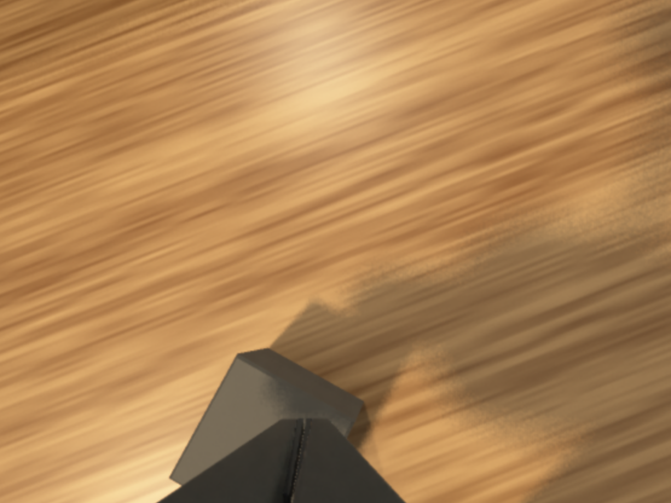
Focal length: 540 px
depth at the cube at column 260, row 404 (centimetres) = 18.8
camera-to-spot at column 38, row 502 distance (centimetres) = 24.1
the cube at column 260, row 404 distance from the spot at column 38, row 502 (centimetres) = 12.7
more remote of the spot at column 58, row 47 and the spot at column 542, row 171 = spot at column 58, row 47
